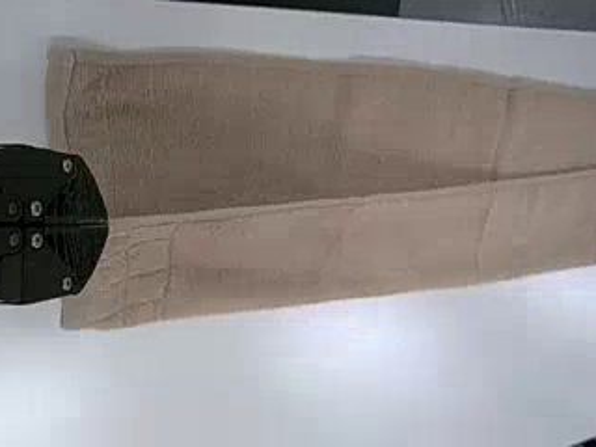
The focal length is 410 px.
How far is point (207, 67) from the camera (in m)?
0.294
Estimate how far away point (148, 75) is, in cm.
28.2
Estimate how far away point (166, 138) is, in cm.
29.9
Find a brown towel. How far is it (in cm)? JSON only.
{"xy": [313, 181], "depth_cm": 34.7}
